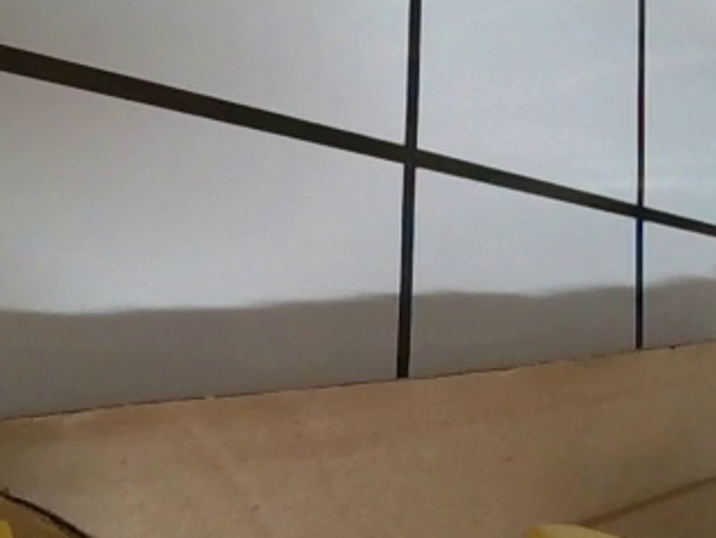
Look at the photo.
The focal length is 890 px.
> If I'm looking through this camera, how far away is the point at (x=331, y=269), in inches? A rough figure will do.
Estimated at 7 in.
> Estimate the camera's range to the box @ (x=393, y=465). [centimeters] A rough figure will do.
18 cm.
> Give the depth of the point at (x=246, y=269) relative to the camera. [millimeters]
158 mm from the camera.
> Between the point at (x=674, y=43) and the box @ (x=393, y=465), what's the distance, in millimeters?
Close to 176 mm.
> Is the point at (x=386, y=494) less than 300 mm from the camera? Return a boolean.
true
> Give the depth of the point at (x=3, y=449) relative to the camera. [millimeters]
I'd say 118 mm.
